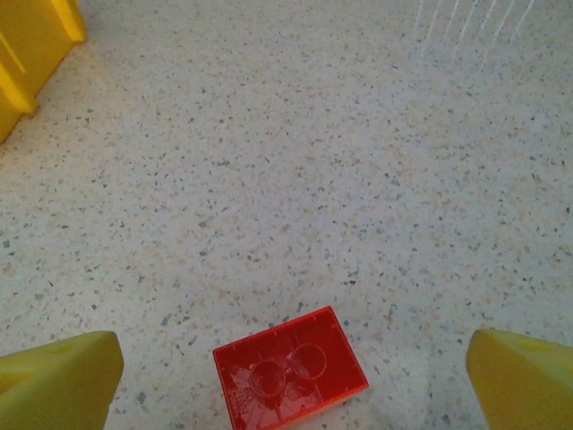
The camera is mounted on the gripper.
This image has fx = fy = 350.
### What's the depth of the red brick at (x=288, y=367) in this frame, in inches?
approx. 4.9 inches

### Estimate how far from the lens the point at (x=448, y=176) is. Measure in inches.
approx. 8.1 inches

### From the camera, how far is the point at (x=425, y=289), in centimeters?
approx. 16.5 centimeters

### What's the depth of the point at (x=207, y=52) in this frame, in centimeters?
approx. 27.9 centimeters

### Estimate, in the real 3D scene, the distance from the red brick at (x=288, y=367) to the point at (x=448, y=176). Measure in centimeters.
approx. 14.6 centimeters

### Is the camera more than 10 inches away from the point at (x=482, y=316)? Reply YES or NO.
NO

